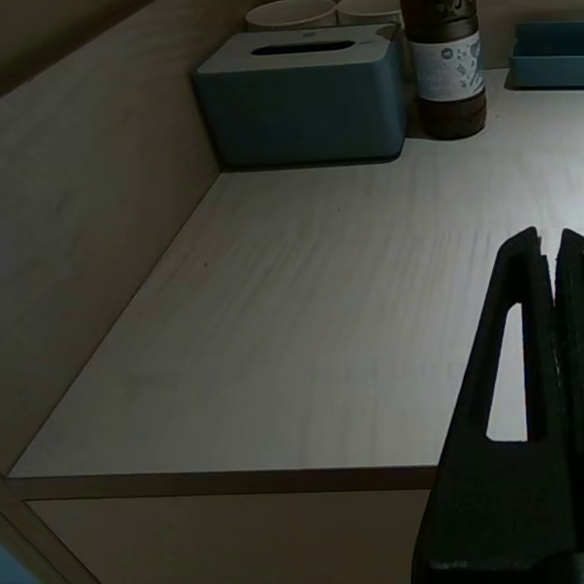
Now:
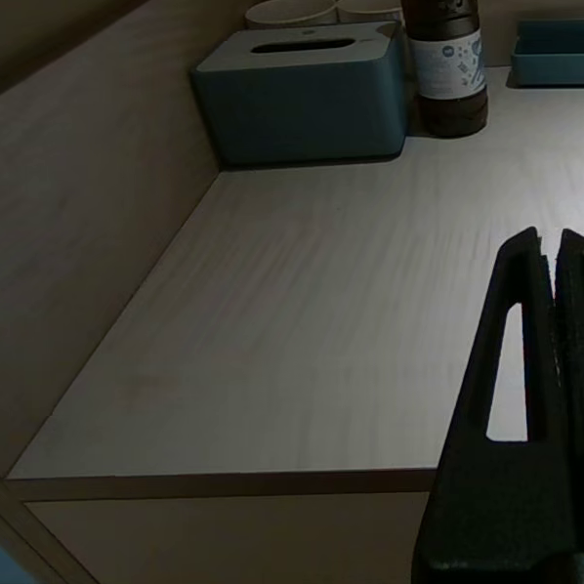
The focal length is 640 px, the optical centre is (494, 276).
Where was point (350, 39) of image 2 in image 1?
[349, 41]
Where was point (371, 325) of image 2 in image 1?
[371, 325]
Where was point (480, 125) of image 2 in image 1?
[479, 127]
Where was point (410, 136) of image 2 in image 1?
[409, 137]
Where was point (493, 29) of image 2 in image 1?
[492, 32]
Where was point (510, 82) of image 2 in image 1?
[508, 84]
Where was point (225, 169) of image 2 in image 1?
[225, 170]
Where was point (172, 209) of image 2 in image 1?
[172, 210]
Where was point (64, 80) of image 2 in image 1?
[66, 82]
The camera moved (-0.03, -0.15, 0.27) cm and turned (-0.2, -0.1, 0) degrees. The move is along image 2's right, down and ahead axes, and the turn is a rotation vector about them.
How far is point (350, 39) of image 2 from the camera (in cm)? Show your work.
Same point in image 1: (349, 41)
Lens distortion: small
Without the rotation = (349, 41) rotated by (0.2, 0.1, 0) degrees = (350, 39)
Shift in x = 350 − 350 = 0 px, too small to triangulate
Depth by eye ≈ 54.9 cm
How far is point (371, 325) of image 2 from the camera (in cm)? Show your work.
Same point in image 1: (371, 325)
Lens distortion: small
Without the rotation = (371, 325) rotated by (0.2, 0.1, 0) degrees = (372, 323)
Shift in y = 323 − 325 = -2 px, too small to triangulate
Depth by eye ≈ 39.0 cm
